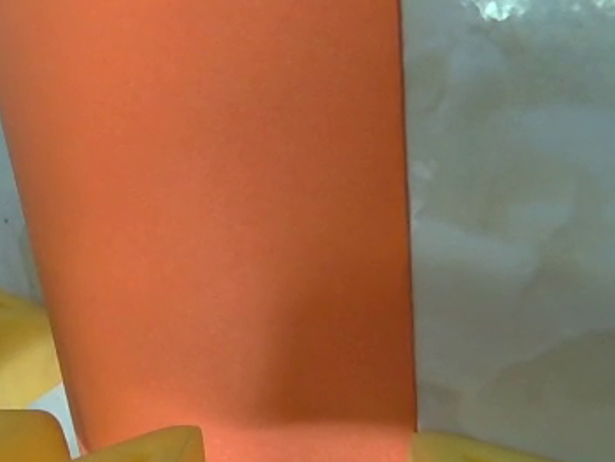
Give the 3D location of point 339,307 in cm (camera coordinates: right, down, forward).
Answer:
(0.4, 1.0, 8.8)

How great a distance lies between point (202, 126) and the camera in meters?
0.091

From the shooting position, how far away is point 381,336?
0.283ft

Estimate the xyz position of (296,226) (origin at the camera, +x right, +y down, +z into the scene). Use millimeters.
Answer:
(-1, -1, 88)

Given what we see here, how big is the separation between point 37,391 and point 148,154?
0.224 feet

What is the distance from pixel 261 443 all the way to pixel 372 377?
28 mm

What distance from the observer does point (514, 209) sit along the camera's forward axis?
0.232 feet

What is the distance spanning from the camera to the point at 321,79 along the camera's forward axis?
0.255 feet

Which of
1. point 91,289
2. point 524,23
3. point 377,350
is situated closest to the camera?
point 524,23

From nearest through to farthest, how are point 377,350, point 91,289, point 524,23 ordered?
point 524,23 < point 377,350 < point 91,289

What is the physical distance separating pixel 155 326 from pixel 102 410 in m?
0.034

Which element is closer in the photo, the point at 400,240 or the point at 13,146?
the point at 400,240

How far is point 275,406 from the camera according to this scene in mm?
103

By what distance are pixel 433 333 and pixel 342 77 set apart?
0.105 ft

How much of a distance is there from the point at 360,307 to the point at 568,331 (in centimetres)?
2.5

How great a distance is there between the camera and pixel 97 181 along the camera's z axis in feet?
0.360

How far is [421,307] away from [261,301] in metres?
0.024

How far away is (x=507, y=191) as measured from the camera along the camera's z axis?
0.070m

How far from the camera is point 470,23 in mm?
67

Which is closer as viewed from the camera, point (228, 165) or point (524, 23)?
point (524, 23)

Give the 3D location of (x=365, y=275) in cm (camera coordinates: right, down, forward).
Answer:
(0.7, 0.5, 8.4)

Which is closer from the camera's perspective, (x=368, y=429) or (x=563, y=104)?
(x=563, y=104)

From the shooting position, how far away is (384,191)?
0.257 feet
